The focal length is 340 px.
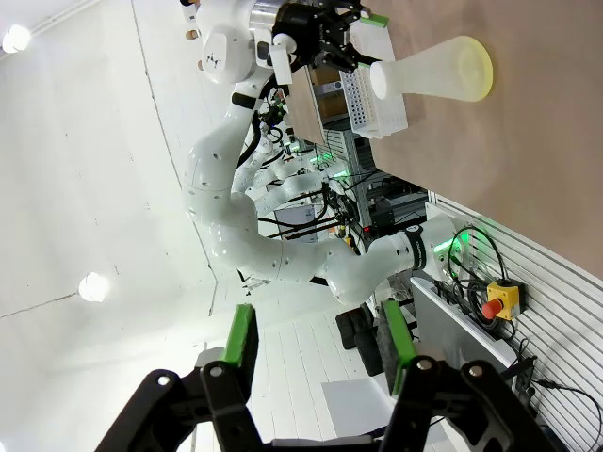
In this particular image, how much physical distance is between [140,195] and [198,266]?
1.377 metres

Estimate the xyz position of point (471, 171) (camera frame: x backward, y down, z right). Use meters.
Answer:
(-0.547, -0.102, 0.296)

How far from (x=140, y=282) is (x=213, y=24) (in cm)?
495.9

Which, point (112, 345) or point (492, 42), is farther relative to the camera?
point (112, 345)

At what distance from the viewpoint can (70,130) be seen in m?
3.696

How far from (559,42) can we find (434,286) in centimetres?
97.6

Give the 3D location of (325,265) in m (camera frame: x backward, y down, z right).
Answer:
(-0.855, 0.089, 0.055)

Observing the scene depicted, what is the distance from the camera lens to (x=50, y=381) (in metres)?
3.399

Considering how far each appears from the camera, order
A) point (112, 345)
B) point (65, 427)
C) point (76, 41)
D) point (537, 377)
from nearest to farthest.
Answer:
1. point (537, 377)
2. point (65, 427)
3. point (76, 41)
4. point (112, 345)

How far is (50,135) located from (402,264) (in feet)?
15.769

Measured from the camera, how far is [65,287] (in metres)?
4.370

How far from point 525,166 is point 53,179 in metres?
5.159

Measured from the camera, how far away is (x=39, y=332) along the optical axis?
3814 mm

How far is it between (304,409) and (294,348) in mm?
850

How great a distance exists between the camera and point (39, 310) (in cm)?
395.6

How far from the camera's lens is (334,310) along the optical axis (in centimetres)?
415.2

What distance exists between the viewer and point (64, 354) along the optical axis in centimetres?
391.0

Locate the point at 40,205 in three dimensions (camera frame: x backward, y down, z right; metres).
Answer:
(-3.871, -0.343, -3.786)

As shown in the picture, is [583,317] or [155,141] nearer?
[583,317]

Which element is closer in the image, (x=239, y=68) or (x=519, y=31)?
(x=519, y=31)

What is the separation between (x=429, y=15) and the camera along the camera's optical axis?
0.490m

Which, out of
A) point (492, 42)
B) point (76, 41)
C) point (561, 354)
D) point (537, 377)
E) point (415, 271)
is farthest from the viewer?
point (76, 41)

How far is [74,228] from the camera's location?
13.635 ft
